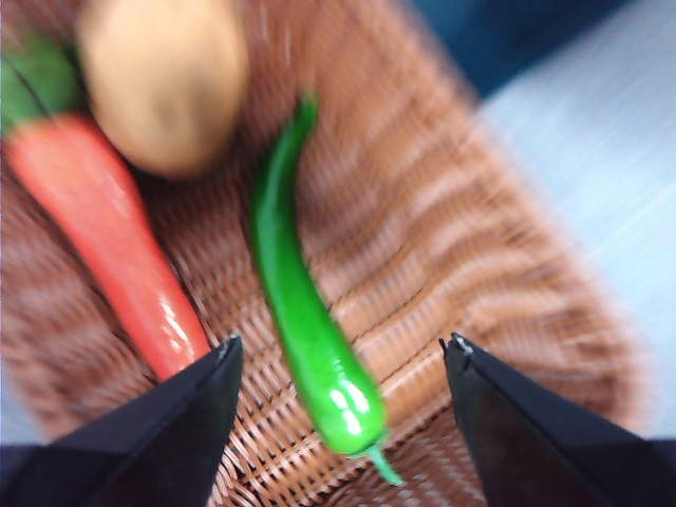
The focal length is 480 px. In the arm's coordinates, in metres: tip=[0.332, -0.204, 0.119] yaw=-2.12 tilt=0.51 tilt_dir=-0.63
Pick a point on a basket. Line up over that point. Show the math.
Basket: at (428, 242)
Spot straight below the gripper: (338, 343)
Gap right in the picture ≈ 0.046 m
Gap up in the picture ≈ 0.048 m
Picture right, in the arm's axes = (cos(yaw), sin(yaw)) = (cos(-2.12), sin(-2.12)) = (-0.522, -0.853)
Picture up, in the arm's axes = (-sin(yaw), cos(yaw)) = (0.853, -0.522)
Move = gap right × picture right + gap up × picture up = 0.046 × (-0.522, -0.853) + 0.048 × (0.853, -0.522) = (0.017, -0.064) m
Target = tip + move = (0.332, -0.204) + (0.017, -0.064) = (0.349, -0.268) m
Length of the move = √(0.017² + (-0.064)²) = 0.066 m
Already lined up (within 0.02 m)? 0.066 ≥ 0.02, so no
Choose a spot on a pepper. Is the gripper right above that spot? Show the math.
Pepper: at (59, 155)
Spot straight below the gripper: (338, 343)
Gap right in the picture ≈ -0.113 m
Gap up in the picture ≈ 0.077 m
Picture right, in the arm's axes = (cos(yaw), sin(yaw)) = (cos(-2.12), sin(-2.12)) = (-0.522, -0.853)
Picture up, in the arm's axes = (-sin(yaw), cos(yaw)) = (0.853, -0.522)
Move = gap right × picture right + gap up × picture up = -0.113 × (-0.522, -0.853) + 0.077 × (0.853, -0.522) = (0.125, 0.056) m
Target = tip + move = (0.332, -0.204) + (0.125, 0.056) = (0.457, -0.148) m
Length of the move = √(0.125² + 0.056²) = 0.137 m
Lined up (within 0.02 m)? 0.137 ≥ 0.02, so no
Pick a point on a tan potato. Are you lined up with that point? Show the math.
Tan potato: at (165, 62)
Spot straight below the gripper: (338, 343)
Gap right in the picture ≈ -0.066 m
Gap up in the picture ≈ 0.108 m
Picture right, in the arm's axes = (cos(yaw), sin(yaw)) = (cos(-2.12), sin(-2.12)) = (-0.522, -0.853)
Picture up, in the arm's axes = (-sin(yaw), cos(yaw)) = (0.853, -0.522)
Move = gap right × picture right + gap up × picture up = -0.066 × (-0.522, -0.853) + 0.108 × (0.853, -0.522) = (0.127, 0.000) m
Target = tip + move = (0.332, -0.204) + (0.127, 0.000) = (0.459, -0.204) m
Length of the move = √(0.127² + 0.000²) = 0.127 m
Lined up (within 0.02 m)? 0.127 ≥ 0.02, so no
